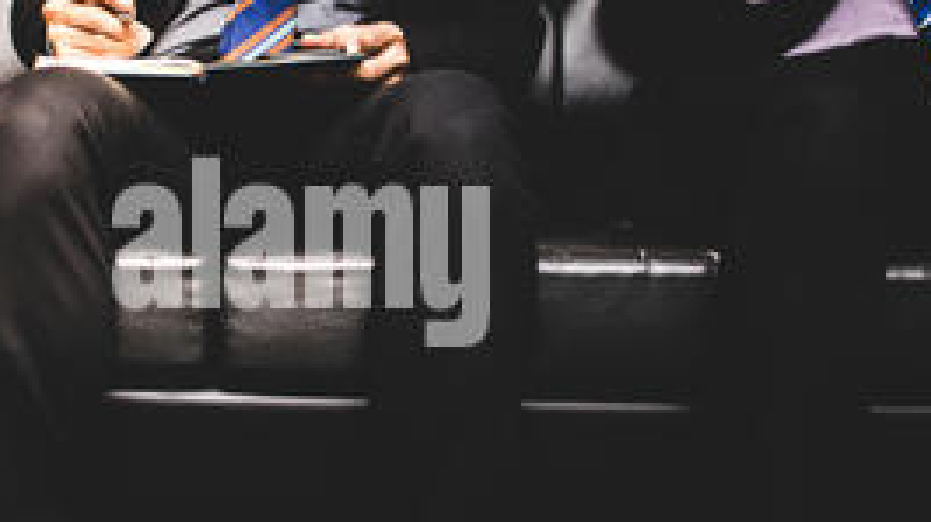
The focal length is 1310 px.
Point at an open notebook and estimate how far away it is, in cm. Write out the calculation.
Pixel: (218, 71)
Endpoints: (36, 68), (365, 57)
Apparent span = √((365 - 36)² + (68 - 57)²) = 329 px
True span ≈ 28.1 cm
Distance from the camera = focal length × true span / apparent span = 1310 × 28.1 / 329 = 111.9 cm
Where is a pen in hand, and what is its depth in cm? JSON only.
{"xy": [103, 15], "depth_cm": 133.3}
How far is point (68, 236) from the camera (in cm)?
112.6
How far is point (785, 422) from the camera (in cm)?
110.4
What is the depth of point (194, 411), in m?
1.278
